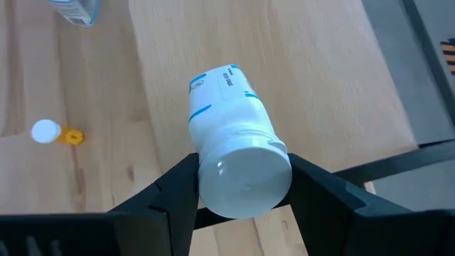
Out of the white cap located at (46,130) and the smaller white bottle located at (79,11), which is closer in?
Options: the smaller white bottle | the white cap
the white cap
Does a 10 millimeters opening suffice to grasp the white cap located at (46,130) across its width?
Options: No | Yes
No
